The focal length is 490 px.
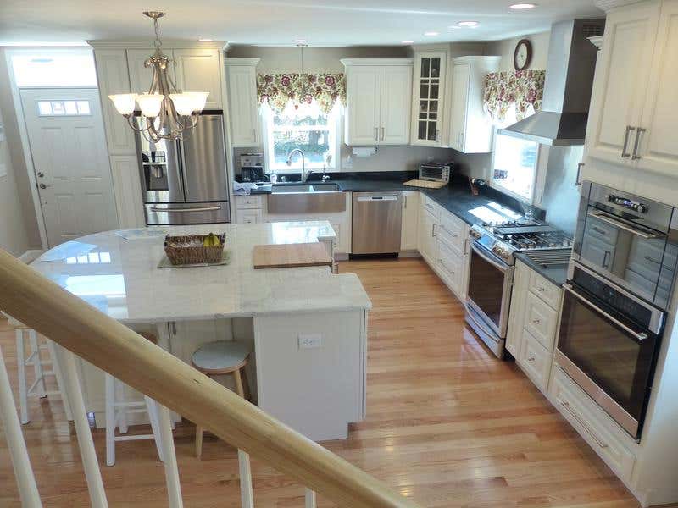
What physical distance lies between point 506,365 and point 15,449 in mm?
3558

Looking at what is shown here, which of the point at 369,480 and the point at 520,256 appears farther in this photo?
the point at 520,256

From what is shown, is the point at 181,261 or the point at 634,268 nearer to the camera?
the point at 634,268

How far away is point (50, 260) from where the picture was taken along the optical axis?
3.23m

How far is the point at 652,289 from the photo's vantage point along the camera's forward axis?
2.25m

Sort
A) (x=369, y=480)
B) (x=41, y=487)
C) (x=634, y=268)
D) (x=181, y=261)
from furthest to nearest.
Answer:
(x=181, y=261)
(x=634, y=268)
(x=41, y=487)
(x=369, y=480)

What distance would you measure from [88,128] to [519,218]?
4.93m

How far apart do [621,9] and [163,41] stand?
395cm

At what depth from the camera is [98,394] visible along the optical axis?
2859 millimetres

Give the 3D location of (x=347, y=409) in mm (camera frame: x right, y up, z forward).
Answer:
(47, -901, 2826)

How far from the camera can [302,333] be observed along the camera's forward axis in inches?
104

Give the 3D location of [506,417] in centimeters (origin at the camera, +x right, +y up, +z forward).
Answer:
(107, -105, 312)

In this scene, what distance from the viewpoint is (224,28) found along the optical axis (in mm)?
3686

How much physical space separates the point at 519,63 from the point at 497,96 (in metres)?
0.41

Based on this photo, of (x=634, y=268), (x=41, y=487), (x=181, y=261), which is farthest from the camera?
(x=181, y=261)

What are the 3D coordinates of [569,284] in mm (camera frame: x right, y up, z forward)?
(1358, -177, 2867)

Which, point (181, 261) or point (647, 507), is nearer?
point (647, 507)

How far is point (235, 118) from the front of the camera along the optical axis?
17.8ft

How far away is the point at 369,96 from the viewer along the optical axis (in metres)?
5.60

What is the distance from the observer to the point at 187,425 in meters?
3.01

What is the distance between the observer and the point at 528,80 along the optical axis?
4.16 m

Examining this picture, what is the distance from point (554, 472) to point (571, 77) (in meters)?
2.57

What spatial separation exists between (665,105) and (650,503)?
1.94 m
